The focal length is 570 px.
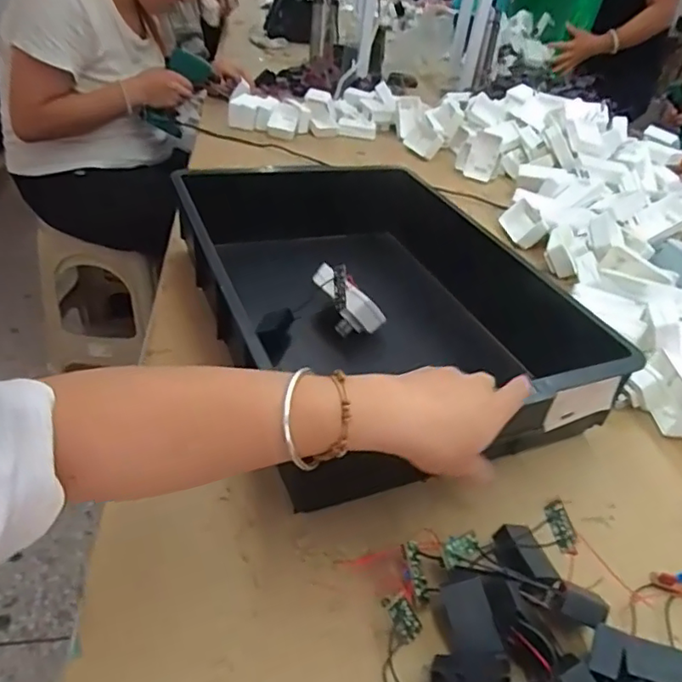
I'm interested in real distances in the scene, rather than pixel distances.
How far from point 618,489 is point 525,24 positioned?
2.350 meters

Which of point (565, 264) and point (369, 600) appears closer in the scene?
point (369, 600)

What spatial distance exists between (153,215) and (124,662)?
118.8 centimetres

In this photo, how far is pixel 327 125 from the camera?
131.0 centimetres

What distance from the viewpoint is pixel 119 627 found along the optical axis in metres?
0.367

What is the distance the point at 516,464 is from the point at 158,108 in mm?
1177

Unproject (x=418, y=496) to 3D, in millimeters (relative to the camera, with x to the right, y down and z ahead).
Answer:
(66, 132, 477)

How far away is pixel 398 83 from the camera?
1857 millimetres

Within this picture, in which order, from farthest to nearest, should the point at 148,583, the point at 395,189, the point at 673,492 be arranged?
the point at 395,189 → the point at 673,492 → the point at 148,583

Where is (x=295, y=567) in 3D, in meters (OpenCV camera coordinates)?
(-0.032, 0.167, 0.415)

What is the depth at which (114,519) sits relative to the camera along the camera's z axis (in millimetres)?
424

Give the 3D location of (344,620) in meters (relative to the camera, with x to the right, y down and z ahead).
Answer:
(0.003, 0.191, 0.385)

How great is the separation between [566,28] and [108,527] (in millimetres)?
2242

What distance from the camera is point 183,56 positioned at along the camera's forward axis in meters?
1.320

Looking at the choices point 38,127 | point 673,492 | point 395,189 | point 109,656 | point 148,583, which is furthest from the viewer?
point 38,127

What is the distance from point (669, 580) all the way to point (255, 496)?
1.084ft

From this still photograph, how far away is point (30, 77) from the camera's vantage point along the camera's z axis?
3.814ft

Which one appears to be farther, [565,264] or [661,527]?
[565,264]

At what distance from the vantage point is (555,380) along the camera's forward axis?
18.25 inches

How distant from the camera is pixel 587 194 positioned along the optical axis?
3.302ft

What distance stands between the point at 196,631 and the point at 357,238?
59.7cm

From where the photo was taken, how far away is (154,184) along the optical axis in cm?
133.5

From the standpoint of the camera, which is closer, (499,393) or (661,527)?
(499,393)
